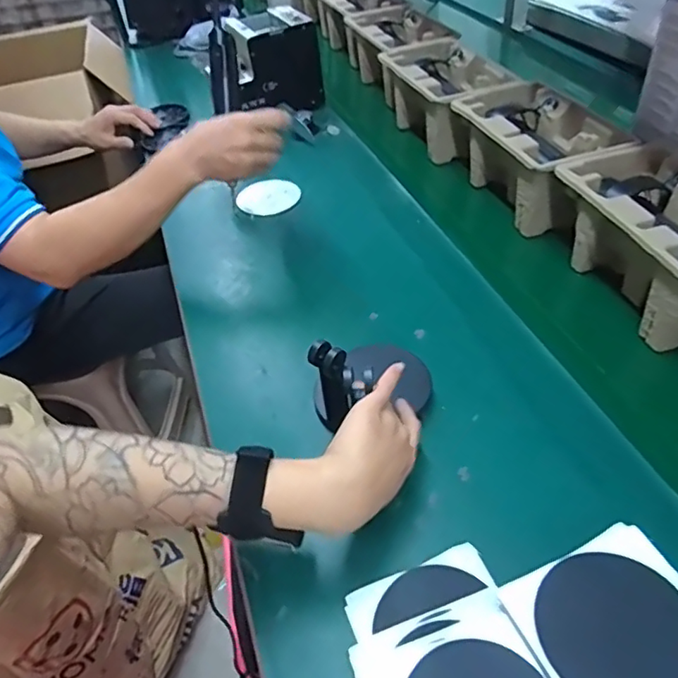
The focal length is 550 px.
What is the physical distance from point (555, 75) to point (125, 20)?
41.83 inches

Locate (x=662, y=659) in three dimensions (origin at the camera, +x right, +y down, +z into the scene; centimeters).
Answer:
(19.0, 18.8, 32.6)

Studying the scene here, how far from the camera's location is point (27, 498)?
1.086ft

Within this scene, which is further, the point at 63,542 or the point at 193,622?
the point at 193,622

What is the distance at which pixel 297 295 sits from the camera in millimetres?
678

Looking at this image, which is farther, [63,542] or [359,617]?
[63,542]

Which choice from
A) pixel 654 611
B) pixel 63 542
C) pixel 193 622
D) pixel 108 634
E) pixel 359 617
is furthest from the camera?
pixel 193 622

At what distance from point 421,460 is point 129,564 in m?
0.63

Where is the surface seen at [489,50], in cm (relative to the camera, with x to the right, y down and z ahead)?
(36.7, -70.4, 135.3)

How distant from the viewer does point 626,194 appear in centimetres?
58.9

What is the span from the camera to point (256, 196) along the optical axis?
0.83 m

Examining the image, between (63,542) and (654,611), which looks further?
(63,542)

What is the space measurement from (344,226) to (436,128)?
231mm

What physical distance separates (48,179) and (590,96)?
1142mm

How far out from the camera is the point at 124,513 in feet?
1.14

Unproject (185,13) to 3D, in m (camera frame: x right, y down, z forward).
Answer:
(-0.399, -0.847, 1.444)

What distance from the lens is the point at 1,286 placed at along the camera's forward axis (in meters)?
0.86

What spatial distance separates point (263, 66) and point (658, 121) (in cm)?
61.7

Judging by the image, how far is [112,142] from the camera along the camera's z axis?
0.98 meters

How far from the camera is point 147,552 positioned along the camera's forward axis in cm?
92.7

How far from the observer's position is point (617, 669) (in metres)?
0.33

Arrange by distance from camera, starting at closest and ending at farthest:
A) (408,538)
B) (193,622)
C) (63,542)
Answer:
(408,538) → (63,542) → (193,622)

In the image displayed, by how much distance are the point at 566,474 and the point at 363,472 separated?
18.8 centimetres
